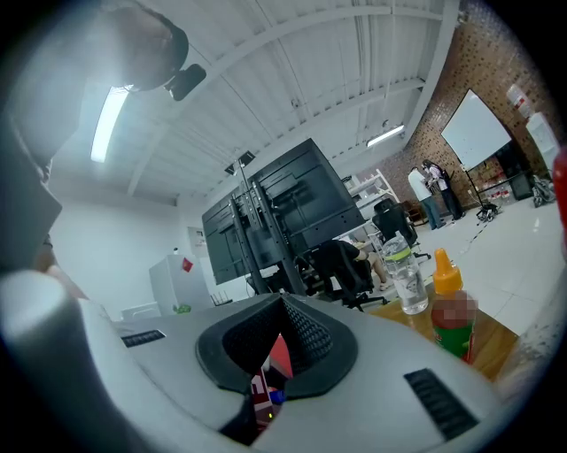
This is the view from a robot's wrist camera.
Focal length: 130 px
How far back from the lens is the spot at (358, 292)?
I'd estimate 131.7 cm.
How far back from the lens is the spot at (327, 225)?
I'd estimate 74.6 cm.
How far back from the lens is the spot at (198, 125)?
I'd estimate 143.9 cm.
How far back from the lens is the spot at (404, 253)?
I'd estimate 23.7 cm.
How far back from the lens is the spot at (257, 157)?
I'd estimate 244.2 cm.
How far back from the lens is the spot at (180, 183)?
I'd estimate 220.1 cm.
